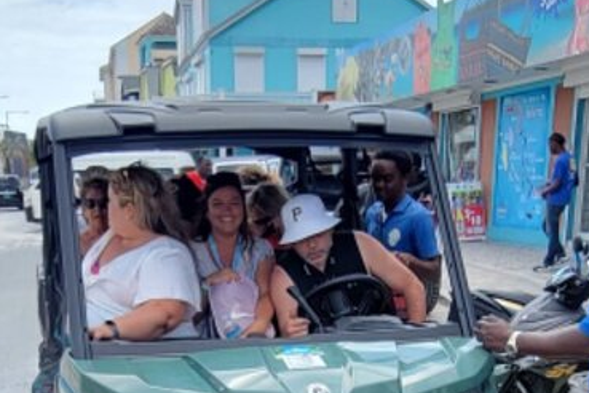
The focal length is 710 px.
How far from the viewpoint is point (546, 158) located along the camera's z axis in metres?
13.1

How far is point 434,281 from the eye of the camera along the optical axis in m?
4.66

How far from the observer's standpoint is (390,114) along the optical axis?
9.88 feet

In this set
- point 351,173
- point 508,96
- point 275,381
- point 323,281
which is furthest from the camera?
point 508,96

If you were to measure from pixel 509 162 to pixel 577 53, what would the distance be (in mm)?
3997

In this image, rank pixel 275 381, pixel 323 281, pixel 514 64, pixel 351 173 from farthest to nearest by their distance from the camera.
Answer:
pixel 514 64
pixel 351 173
pixel 323 281
pixel 275 381

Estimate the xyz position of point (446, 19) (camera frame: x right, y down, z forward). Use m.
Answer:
(3.02, -3.51, 14.79)

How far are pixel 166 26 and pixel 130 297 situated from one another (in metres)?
57.8

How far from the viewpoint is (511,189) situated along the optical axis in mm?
14263

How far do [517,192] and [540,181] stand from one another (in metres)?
0.83

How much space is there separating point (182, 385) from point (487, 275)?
8.70 meters

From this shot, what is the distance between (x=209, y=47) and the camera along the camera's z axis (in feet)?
99.0

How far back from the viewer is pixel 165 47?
177 feet

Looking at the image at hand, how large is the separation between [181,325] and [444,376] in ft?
3.69

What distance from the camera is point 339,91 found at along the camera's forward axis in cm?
2346

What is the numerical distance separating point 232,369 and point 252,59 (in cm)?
2917

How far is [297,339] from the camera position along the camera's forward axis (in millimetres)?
2758

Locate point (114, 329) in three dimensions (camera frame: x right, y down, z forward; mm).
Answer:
(-708, 521, 2704)

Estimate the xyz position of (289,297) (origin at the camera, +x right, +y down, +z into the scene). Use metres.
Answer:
(-0.02, 0.46, 3.19)

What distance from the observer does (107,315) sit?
3.00 metres

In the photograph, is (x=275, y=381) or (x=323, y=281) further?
(x=323, y=281)

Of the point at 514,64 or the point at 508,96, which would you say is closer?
the point at 514,64

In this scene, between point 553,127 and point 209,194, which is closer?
point 209,194
